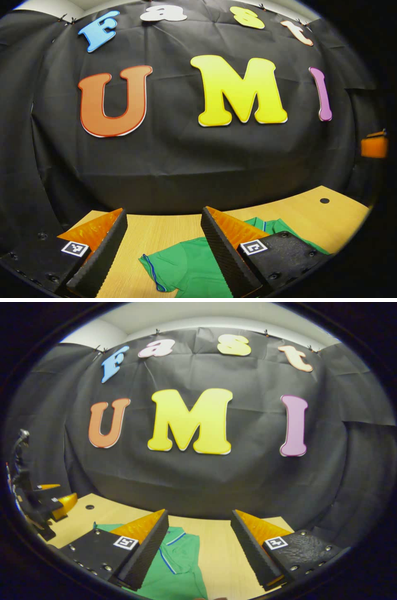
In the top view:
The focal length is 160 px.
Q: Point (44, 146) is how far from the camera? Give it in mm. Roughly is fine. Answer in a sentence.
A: Point (44, 146) is at a depth of 389 mm.
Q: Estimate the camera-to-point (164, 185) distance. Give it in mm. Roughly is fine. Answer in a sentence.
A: From the lens, point (164, 185) is about 476 mm away.
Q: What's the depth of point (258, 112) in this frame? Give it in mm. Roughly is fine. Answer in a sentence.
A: In this image, the depth of point (258, 112) is roughly 475 mm.
